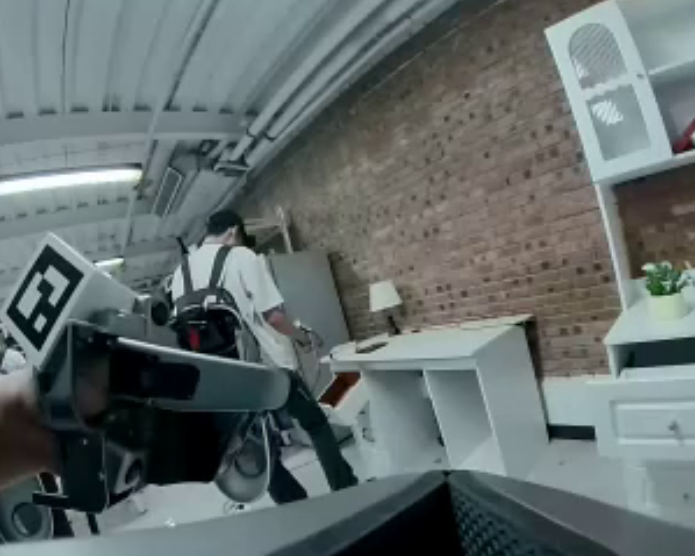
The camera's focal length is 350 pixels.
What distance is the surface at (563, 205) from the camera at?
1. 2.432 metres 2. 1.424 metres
2.
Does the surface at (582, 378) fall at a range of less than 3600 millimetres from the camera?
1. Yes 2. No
1.
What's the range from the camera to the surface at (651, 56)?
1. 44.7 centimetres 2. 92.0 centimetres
2.
